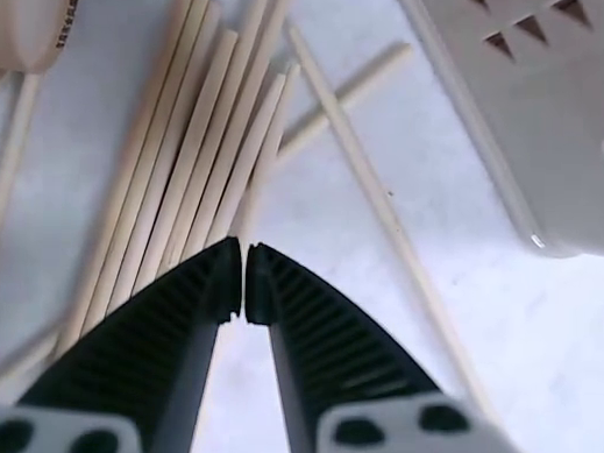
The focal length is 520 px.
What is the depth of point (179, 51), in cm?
17.7
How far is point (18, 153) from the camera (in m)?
0.171
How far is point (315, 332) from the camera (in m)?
0.101
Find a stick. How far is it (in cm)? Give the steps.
Location: (366, 175)
Endpoints: (291, 27), (490, 417)
Apparent size = sqrt((490 - 291)**2 + (417 - 27)**2) = 438 px
True size ~ 15.9 cm
Distance = focal length * true size / apparent size = 520 * 15.9 / 438 = 18.9 cm
